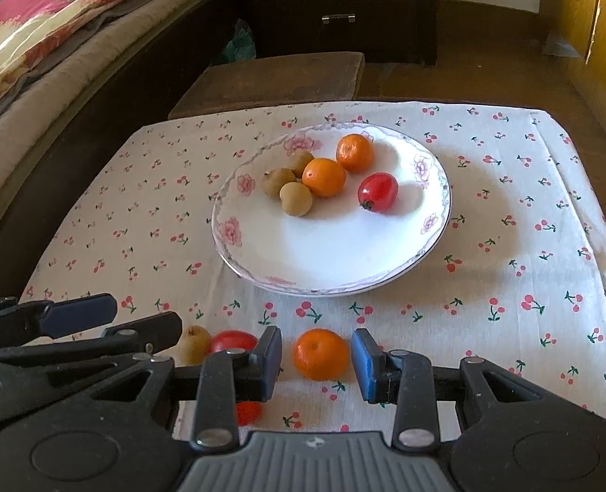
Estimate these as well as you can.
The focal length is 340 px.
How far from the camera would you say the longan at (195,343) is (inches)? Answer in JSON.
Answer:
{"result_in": 8.5}
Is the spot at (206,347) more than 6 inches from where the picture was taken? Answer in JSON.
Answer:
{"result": true}
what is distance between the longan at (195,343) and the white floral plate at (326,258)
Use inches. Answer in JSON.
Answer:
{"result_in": 4.4}
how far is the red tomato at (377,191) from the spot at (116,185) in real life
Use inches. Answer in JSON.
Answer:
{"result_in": 12.7}
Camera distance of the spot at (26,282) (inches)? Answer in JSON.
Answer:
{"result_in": 12.9}
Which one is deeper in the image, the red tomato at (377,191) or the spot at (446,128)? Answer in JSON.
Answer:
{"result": "spot at (446,128)"}
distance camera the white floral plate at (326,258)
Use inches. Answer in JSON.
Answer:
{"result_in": 10.1}
